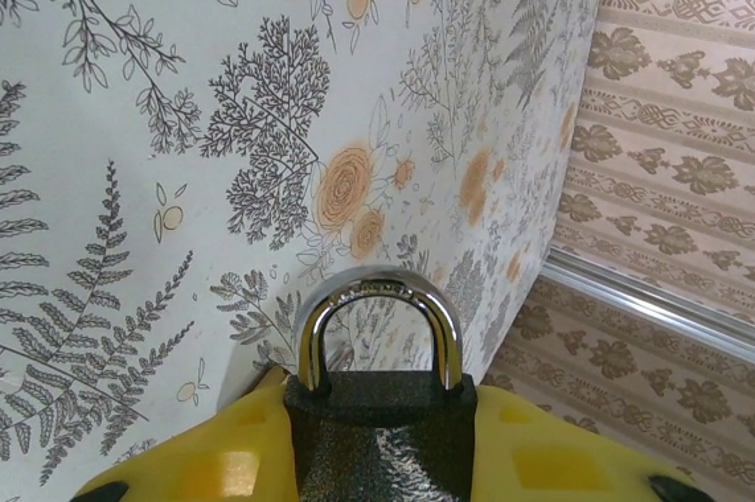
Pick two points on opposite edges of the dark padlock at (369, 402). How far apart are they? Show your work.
Real span ≈ 3.2 cm
Endpoints: (284, 402), (476, 402)
Span in the image = 476 - 284 = 192 px
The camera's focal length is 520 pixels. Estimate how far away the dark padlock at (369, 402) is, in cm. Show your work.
Depth = focal length * real span / span in the image = 520 * 3.2 / 192 = 8.7 cm
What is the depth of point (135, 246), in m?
0.14
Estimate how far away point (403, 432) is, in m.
0.08
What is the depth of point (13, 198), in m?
0.11
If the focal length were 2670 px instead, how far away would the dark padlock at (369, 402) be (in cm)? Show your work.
Depth = focal length * real span / span in the image = 2670 * 3.2 / 192 = 44.5 cm
